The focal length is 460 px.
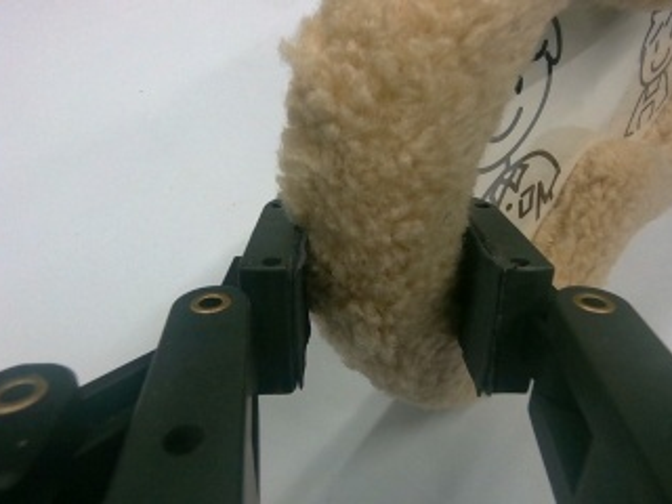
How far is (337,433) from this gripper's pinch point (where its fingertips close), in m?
0.065

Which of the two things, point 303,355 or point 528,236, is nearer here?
point 303,355

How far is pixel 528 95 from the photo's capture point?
97mm

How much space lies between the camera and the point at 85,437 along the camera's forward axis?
0.062 m

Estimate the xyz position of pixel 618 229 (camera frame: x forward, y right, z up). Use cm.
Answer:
(12.7, 8.1, 0.6)

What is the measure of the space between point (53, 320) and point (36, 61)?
6.74 inches

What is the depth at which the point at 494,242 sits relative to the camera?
0.084m

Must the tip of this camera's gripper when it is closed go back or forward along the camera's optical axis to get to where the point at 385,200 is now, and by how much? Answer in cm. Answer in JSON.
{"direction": "back", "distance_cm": 3.0}

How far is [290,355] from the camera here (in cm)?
8.2

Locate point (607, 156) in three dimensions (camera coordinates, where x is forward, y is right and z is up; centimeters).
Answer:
(12.7, 7.7, 2.7)

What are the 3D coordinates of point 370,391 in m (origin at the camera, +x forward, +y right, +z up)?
(0.141, 0.011, -0.043)

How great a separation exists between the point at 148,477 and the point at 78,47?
28.3 centimetres

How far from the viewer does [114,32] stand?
0.878ft

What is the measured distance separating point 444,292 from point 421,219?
0.018 metres

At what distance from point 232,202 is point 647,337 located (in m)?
0.155

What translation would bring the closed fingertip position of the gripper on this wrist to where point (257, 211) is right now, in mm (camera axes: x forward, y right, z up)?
(77, -39, 12)

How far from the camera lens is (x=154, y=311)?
0.523ft

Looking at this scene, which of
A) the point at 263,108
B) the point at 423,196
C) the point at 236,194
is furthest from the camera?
the point at 263,108

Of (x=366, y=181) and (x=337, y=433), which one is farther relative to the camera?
(x=337, y=433)

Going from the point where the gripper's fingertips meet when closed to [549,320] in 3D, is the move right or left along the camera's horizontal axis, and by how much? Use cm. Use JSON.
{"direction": "right", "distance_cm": 2.7}

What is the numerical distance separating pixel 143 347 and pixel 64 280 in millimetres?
45

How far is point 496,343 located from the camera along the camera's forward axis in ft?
0.258

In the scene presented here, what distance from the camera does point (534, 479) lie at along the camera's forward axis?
0.411 ft

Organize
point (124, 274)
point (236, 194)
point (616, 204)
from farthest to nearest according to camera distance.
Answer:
point (236, 194), point (124, 274), point (616, 204)

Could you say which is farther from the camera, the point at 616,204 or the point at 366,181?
the point at 616,204

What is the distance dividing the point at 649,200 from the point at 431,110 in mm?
108

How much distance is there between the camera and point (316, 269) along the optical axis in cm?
9.1
